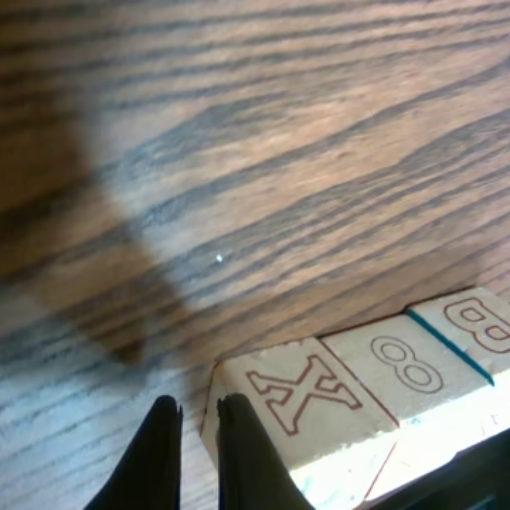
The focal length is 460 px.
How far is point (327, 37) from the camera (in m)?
0.074
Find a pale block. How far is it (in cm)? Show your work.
Location: (327, 424)
Edge pixels: (214, 375), (386, 456)
Apparent size = √((386 - 214)² + (456 - 375)²) = 190 px
Real size ≈ 4.1 cm
Depth = focal length × real size / apparent size = 460 × 4.1 / 190 = 9.9 cm
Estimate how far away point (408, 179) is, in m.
0.100
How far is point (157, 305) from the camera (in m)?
0.090
